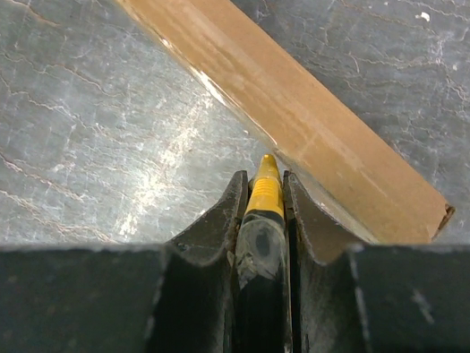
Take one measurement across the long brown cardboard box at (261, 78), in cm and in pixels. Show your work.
True size ≈ 3.4 cm
Endpoints: (233, 110), (286, 52)
Size in the image = √((286 - 233)² + (110 - 52)²) = 79 px
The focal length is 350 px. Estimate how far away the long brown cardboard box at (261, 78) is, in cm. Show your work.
Depth = focal length × true size / size in the image = 350 × 3.4 / 79 = 15.1 cm
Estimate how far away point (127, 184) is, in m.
0.28
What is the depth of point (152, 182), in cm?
28.3
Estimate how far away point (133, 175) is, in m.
0.28
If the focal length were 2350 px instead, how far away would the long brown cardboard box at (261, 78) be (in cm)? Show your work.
Depth = focal length × true size / size in the image = 2350 × 3.4 / 79 = 101.1 cm
